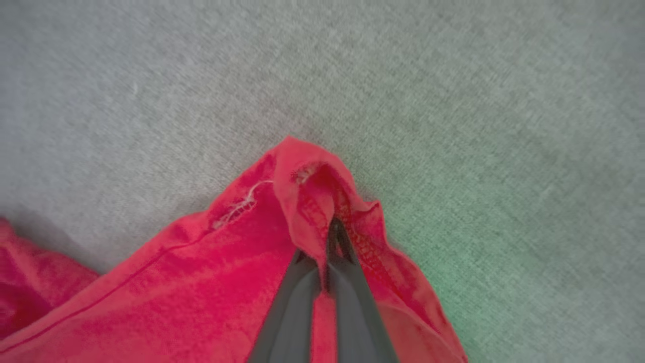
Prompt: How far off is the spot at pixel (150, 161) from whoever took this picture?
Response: Depth: 9.6 cm.

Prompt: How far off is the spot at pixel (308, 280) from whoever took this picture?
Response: Depth: 7.2 cm.

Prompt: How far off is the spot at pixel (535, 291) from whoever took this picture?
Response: Depth: 9.1 cm.

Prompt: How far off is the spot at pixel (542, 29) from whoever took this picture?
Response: Depth: 7.9 cm.

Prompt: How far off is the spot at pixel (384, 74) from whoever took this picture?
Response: Depth: 8.7 cm.

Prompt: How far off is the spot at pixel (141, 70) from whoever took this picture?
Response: Depth: 9.1 cm.

